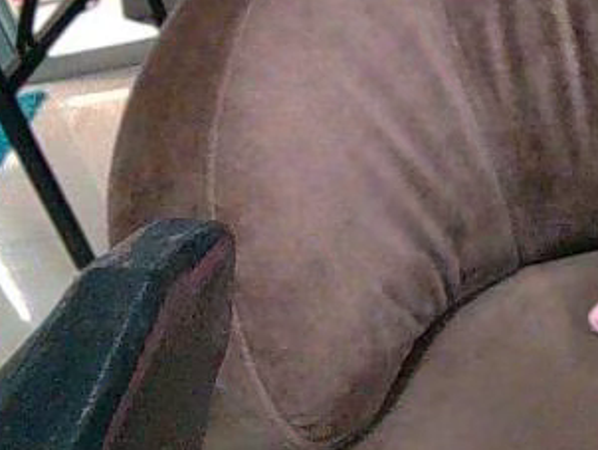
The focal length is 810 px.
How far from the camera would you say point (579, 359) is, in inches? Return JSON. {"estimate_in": 22.3}
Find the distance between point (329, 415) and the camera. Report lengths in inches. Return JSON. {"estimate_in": 21.6}
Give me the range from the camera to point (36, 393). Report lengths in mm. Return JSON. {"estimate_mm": 68}
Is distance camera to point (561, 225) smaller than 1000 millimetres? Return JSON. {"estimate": true}
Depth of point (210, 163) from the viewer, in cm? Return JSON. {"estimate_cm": 50.5}
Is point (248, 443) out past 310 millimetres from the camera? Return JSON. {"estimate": true}
